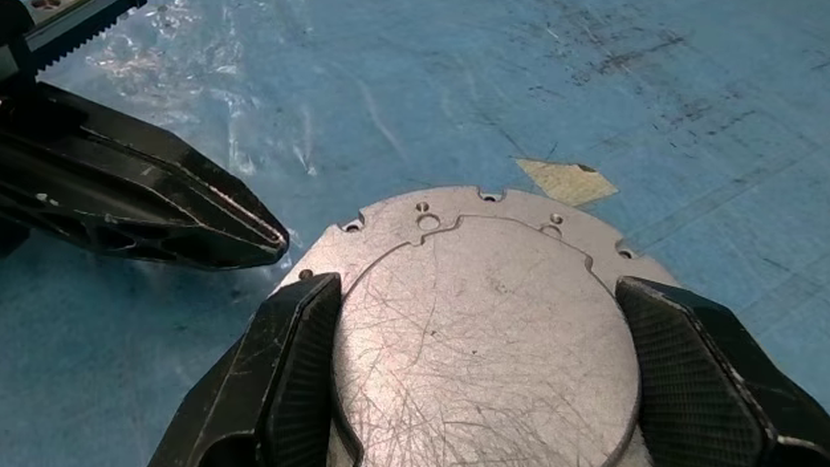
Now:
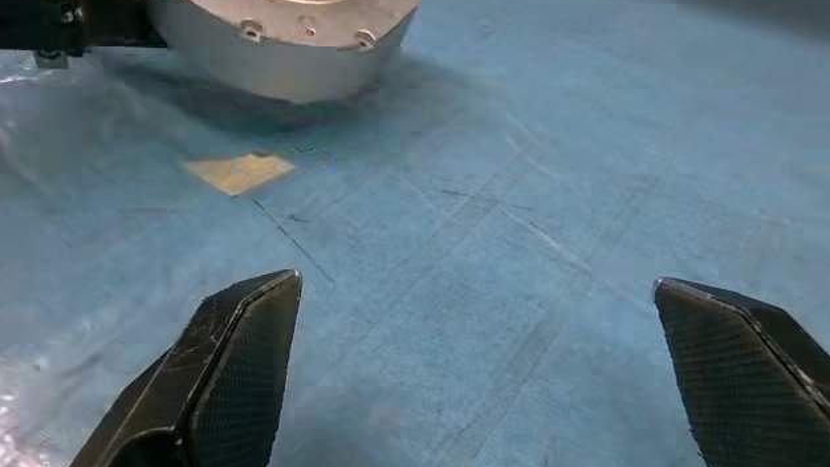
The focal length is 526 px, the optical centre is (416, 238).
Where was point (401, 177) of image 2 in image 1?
[721, 231]
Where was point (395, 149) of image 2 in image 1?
[716, 197]
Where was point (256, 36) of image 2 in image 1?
moved
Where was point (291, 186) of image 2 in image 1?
[614, 211]
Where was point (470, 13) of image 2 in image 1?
[801, 44]
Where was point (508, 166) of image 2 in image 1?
out of view
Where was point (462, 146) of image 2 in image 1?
[786, 212]
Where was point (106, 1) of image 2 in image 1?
moved
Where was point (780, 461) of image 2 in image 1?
on the gripper
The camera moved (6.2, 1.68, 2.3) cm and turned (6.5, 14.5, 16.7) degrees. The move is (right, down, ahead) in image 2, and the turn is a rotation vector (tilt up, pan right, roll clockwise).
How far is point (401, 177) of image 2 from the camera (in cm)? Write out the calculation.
Match in image 1: (721, 231)
Lens distortion: small
Without the rotation = (721, 231) rotated by (-6.5, -14.5, -16.7) degrees = (559, 228)
Shift in x = 559 − 401 = 158 px
Pixels from centre = 559 − 416 = 143 px
Depth = (focal length × move right − pixels from centre × move ahead) / shift = (526 × 6.2 − 143 × 2.3) / 158 = (3261.2 − 328.9) / 158 = 2932.3 / 158 = 18.6 cm
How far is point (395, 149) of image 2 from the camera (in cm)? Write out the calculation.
Match in image 1: (716, 197)
Lens distortion: small
Without the rotation = (716, 197) rotated by (-6.5, -14.5, -16.7) degrees = (546, 200)
Shift in x = 546 − 395 = 151 px
Pixels from centre = 546 − 416 = 130 px
Depth = (focal length × move right − pixels from centre × move ahead) / shift = (526 × 6.2 − 130 × 2.3) / 151 = (3261.2 − 299) / 151 = 2962.2 / 151 = 19.6 cm
